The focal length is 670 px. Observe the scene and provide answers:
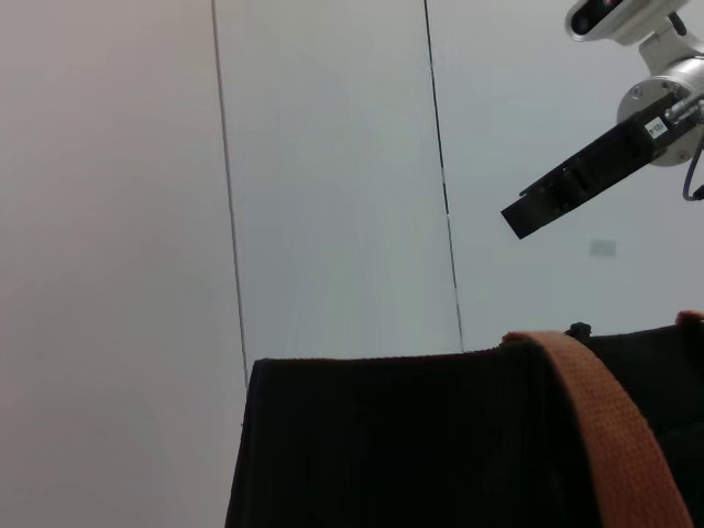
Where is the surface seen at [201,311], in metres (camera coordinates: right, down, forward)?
(-0.136, 0.043, 0.638)

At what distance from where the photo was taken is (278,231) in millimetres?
761

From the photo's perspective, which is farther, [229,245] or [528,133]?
[528,133]

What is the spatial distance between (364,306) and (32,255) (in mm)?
417

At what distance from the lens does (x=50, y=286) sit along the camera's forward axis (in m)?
0.53

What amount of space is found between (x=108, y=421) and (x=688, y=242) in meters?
0.68

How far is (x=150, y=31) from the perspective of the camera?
642 millimetres

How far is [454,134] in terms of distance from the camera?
103.5cm

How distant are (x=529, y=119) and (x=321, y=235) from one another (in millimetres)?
373

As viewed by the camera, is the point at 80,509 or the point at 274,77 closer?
the point at 80,509

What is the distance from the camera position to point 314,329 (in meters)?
0.77

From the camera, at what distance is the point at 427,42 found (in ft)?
3.40

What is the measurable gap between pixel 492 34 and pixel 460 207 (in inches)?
10.21

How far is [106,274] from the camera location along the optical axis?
1.860ft

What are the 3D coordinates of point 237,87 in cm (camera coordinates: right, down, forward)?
(-12.1, -20.3, 75.9)

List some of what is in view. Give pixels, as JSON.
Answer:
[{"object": "handle", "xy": [615, 439]}]

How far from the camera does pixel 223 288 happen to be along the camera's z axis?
2.174ft
